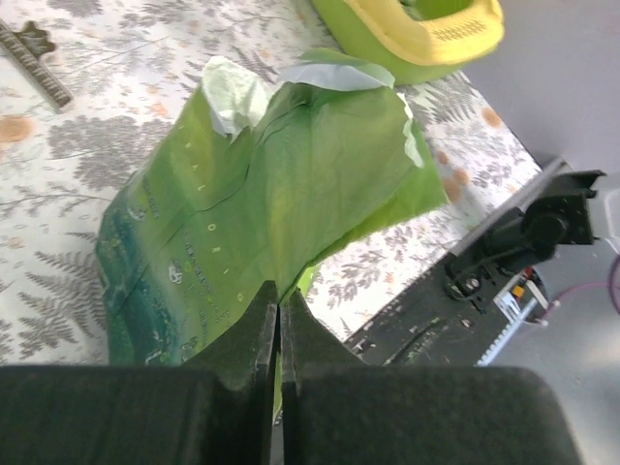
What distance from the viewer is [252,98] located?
0.682 feet

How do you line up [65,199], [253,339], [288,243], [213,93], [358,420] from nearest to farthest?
1. [358,420]
2. [253,339]
3. [288,243]
4. [213,93]
5. [65,199]

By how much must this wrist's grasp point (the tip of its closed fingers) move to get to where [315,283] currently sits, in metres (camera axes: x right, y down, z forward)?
(0.016, 0.035, 0.302)

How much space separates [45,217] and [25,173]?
47mm

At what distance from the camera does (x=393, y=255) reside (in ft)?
1.68

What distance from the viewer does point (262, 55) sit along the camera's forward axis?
0.56 meters

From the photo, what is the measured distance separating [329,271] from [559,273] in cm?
39.1

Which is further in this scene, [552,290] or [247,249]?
[552,290]

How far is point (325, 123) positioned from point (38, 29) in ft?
1.34

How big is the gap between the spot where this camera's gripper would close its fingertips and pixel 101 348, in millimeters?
257

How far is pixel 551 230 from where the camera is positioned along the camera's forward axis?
18.77 inches

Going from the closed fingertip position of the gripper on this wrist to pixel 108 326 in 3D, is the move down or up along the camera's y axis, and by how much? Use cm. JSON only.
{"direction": "down", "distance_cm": 5.4}

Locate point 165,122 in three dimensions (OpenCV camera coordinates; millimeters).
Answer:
(-160, -121, 450)

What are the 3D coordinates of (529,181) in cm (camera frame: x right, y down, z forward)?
(36.1, -8.4, 70.6)

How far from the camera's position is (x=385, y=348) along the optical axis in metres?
0.45

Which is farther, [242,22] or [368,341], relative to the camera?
[242,22]

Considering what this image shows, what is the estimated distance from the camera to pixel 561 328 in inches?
23.12

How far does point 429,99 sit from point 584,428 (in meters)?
0.50

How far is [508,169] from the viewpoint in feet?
2.27

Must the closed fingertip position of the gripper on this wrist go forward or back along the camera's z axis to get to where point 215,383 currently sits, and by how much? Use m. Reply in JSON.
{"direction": "back", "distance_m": 0.113}

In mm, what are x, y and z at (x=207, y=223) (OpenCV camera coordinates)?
(-49, -4, 196)

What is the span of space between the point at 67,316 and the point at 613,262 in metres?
0.80

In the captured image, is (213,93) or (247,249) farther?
(213,93)

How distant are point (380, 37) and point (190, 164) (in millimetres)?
428

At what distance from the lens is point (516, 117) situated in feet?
2.62

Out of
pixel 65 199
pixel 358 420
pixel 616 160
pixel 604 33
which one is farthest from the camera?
pixel 616 160

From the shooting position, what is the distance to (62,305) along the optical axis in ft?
1.10
